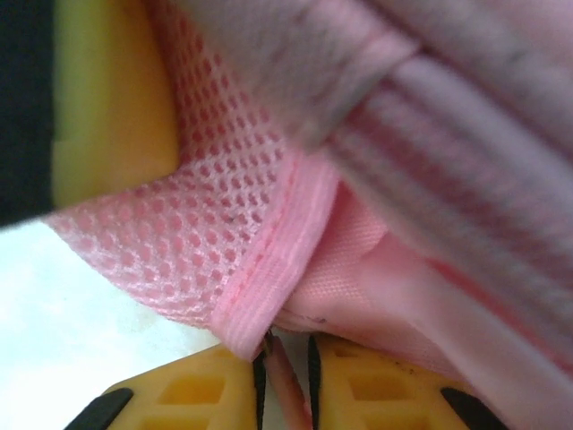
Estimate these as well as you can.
How far back from the lens is point (360, 309) (cm)? Leave out the unit.
Answer:
6.5
How far off is point (324, 312) from whoever took this picture (cm)? Leave out the unit.
Answer:
6.9
Is point (215, 228) more than 3.6cm from where the picture was taken? Reply YES or NO.
Answer:
YES
